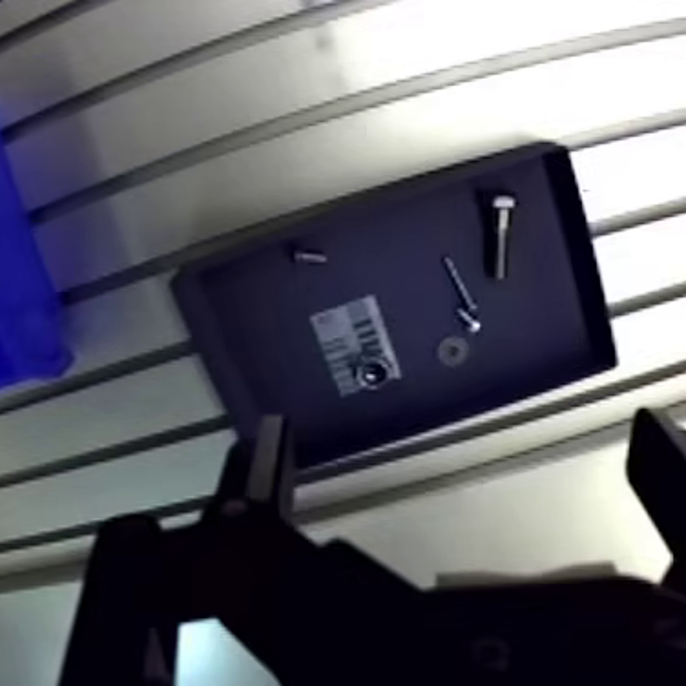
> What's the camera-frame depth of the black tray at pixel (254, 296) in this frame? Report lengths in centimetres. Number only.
37.1
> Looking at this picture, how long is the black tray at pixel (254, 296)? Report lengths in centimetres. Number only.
21.0
